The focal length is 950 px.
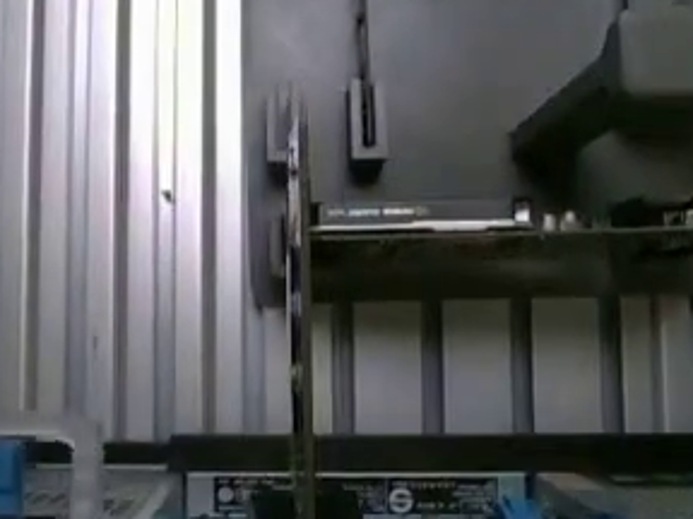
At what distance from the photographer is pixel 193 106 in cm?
42.8

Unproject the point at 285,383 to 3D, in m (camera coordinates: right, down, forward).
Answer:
(-0.028, 0.055, 0.420)

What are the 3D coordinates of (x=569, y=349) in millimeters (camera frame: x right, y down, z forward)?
(97, 40, 434)

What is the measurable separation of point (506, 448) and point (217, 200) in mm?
164

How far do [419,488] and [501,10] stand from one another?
0.215m

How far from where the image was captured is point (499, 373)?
16.93 inches

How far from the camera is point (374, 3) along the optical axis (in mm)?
433

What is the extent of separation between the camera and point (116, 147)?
0.425 metres

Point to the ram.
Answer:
[301,359]

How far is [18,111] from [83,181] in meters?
0.045

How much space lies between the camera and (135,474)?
0.397 m

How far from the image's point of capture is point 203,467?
1.311ft

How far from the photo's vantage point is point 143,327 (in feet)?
1.365

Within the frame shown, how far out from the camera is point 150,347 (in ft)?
1.363

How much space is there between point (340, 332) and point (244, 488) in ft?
0.264

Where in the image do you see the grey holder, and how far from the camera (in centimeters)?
(424, 46), 43.3 centimeters
